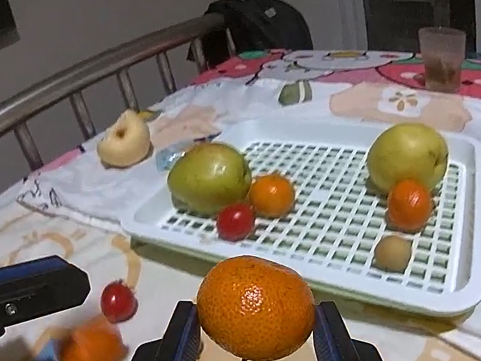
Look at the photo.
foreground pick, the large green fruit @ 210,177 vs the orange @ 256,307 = orange
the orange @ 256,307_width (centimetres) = 3.8
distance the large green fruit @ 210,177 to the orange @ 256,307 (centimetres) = 23.0
